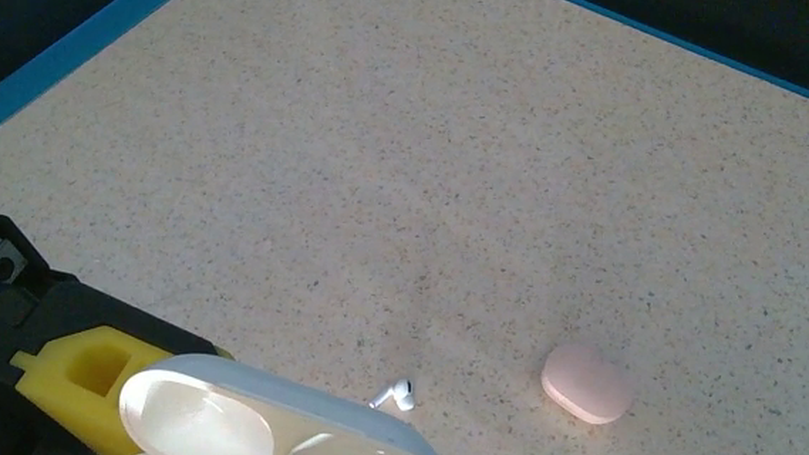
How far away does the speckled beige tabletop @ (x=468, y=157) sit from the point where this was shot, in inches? approx. 19.4 inches
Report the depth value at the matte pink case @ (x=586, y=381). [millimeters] approx. 367 millimeters
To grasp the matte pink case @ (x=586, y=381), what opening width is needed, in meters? approx. 0.059 meters
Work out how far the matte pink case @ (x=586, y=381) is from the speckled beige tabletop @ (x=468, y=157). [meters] approx. 0.225 meters
